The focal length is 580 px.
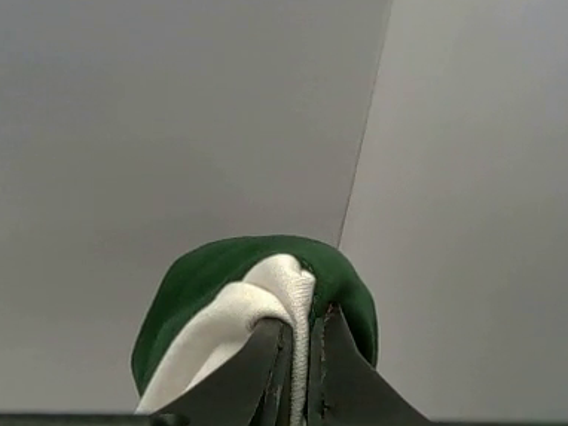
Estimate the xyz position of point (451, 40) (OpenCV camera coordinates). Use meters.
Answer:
(0.092, -0.094, 0.319)

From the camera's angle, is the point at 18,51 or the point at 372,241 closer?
the point at 18,51

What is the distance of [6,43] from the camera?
0.931 ft

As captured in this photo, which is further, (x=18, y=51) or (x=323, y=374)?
(x=18, y=51)

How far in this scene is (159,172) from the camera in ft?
1.152

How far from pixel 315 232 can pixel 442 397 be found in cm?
14.8

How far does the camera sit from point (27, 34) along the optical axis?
286 millimetres

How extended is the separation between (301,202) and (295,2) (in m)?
0.133

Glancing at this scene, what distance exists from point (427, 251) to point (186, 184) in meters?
0.152

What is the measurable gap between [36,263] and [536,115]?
0.928ft

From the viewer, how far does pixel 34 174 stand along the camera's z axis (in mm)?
320

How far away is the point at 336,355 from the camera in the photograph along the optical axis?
102 mm

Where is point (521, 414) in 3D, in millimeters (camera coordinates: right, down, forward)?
(124, 105, 288)

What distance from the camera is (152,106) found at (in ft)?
1.079

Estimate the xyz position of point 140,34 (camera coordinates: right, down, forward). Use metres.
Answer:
(-0.072, -0.090, 0.307)

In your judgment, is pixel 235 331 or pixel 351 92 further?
pixel 351 92

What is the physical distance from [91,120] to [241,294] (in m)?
0.219

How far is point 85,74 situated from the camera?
12.01 inches

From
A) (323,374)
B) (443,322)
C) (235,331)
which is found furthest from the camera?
(443,322)

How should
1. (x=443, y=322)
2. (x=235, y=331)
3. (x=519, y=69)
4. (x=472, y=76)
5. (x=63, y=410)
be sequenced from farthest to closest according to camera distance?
(x=63, y=410) > (x=443, y=322) > (x=472, y=76) > (x=519, y=69) > (x=235, y=331)

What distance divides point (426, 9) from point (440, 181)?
0.099 meters

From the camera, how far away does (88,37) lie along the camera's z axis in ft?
0.976

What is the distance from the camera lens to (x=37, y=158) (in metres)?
0.317
